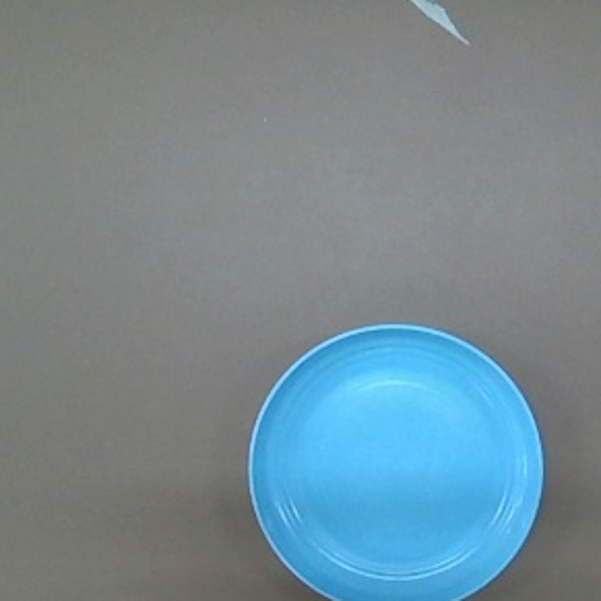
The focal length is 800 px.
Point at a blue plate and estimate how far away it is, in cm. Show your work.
Location: (397, 449)
Endpoints: (250, 469), (542, 469)
Size in the image = 542 - 250 = 292 px
Actual size ~ 19.6 cm
Depth = focal length * actual size / size in the image = 800 * 19.6 / 292 = 53.7 cm
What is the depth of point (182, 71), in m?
0.546
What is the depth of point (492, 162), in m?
0.546
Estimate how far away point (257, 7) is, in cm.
54.2
